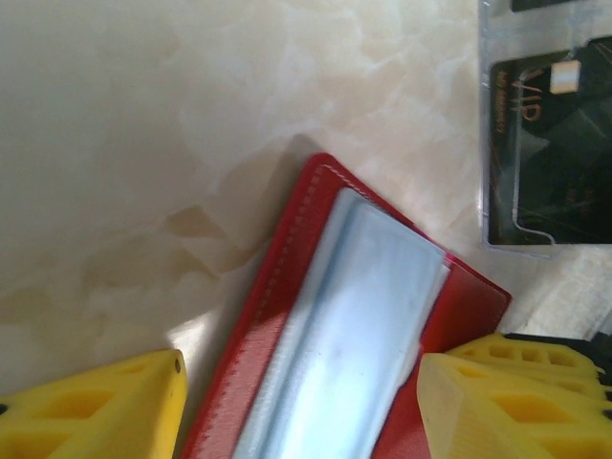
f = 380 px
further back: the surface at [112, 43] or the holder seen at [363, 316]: the holder seen at [363, 316]
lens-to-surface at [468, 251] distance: 18.2 cm
